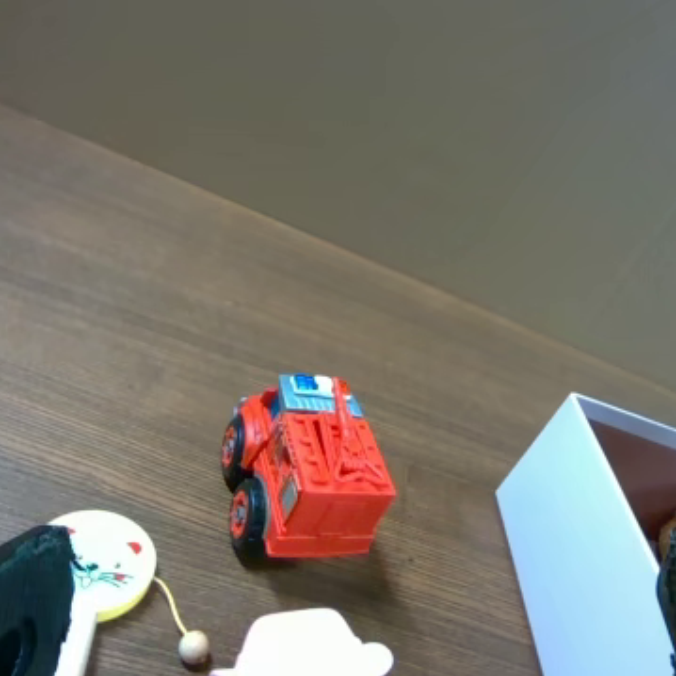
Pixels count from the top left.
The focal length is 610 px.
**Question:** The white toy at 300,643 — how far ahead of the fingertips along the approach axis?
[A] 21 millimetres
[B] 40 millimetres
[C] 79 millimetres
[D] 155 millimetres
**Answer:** C

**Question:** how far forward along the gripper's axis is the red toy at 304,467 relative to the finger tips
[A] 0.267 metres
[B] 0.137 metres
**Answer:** B

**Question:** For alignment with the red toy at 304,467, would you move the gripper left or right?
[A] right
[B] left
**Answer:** B

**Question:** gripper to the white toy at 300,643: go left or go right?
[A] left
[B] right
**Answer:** A

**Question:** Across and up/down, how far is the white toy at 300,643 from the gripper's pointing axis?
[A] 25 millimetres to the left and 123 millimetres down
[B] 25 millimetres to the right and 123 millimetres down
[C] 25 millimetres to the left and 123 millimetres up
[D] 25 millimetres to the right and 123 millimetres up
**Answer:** A

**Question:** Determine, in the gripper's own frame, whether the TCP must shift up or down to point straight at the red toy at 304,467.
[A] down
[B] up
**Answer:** A

